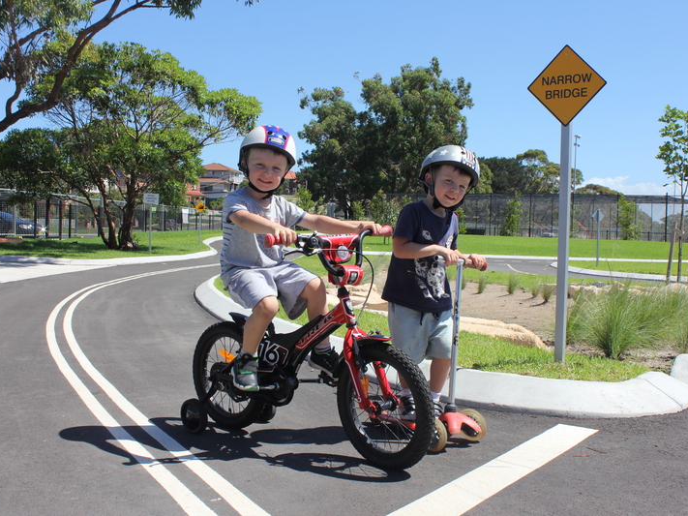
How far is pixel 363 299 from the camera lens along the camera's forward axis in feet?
36.1

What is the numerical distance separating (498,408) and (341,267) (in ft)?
6.97

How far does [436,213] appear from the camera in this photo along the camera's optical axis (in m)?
4.18

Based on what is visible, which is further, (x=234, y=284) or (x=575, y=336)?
(x=575, y=336)

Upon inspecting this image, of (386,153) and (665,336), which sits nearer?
(665,336)

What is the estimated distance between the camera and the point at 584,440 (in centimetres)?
417

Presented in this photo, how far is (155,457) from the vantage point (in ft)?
12.6

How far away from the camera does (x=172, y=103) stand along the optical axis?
2648 cm

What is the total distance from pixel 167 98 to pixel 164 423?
23.9 meters

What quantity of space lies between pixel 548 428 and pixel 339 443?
1.58 m

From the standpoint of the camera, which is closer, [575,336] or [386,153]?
[575,336]

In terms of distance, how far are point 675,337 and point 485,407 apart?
3370 millimetres

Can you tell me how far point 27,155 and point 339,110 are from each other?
37.6 meters

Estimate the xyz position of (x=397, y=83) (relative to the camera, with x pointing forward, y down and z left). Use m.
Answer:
(57.68, -16.67, -5.10)

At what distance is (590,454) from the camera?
153 inches

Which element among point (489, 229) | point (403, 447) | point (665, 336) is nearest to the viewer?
point (403, 447)

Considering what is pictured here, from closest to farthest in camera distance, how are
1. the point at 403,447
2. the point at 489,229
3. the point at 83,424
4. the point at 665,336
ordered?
1. the point at 403,447
2. the point at 83,424
3. the point at 665,336
4. the point at 489,229

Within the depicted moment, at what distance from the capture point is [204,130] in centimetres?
2741

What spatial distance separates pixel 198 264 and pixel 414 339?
758 inches

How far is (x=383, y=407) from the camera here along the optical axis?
11.8 feet

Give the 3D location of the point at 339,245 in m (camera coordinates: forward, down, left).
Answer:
(3.68, -0.08, 0.03)

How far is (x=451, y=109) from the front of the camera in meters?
54.1

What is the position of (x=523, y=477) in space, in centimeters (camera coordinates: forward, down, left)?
(354, 130, -106)
